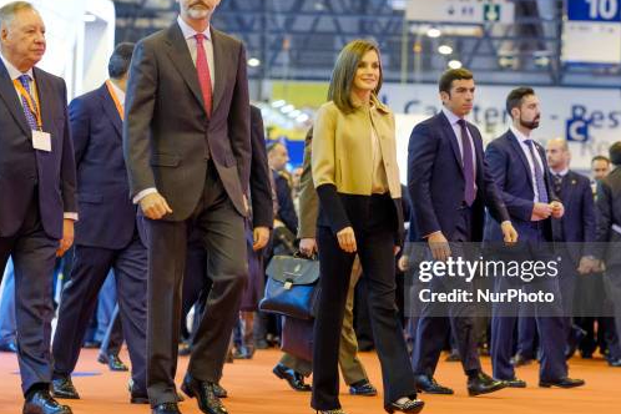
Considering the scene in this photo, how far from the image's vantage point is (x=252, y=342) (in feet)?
31.7

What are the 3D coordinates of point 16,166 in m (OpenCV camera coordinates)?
(-1.06, -0.15, 4.86)

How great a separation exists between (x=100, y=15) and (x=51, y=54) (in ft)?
5.95

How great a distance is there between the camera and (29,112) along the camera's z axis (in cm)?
493

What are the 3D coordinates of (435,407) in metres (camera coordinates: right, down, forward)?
(0.56, 0.90, 6.04)

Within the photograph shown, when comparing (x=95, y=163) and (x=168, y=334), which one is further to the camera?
(x=95, y=163)

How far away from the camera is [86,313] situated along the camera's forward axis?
5969 millimetres

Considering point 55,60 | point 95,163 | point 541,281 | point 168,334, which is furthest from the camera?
point 55,60

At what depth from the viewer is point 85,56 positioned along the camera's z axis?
11.3 meters

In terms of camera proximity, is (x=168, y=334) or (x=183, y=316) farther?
(x=183, y=316)

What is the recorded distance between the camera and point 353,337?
21.7 ft

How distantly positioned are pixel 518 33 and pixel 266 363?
23.8 meters

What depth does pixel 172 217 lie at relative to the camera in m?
4.73

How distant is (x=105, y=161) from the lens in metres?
6.05

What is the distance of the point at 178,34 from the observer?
486cm

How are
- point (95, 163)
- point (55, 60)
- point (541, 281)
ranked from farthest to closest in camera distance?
point (55, 60)
point (541, 281)
point (95, 163)

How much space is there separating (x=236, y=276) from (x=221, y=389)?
68.8 inches

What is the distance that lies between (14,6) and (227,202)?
1.07 metres

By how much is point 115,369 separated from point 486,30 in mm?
23093

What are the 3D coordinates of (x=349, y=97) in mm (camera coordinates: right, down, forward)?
(151, -418, 5151)

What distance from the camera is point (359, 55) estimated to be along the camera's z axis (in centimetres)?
511

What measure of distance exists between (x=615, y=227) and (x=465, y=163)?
4.46 meters
